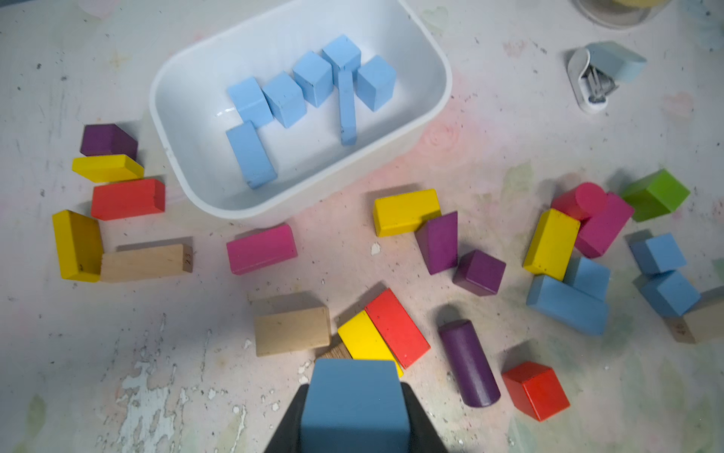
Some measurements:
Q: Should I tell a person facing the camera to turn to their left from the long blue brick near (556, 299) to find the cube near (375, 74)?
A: No.
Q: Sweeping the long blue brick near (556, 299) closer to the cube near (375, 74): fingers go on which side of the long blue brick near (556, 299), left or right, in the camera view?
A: Right.
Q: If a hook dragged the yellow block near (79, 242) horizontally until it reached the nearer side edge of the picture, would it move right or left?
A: Left.
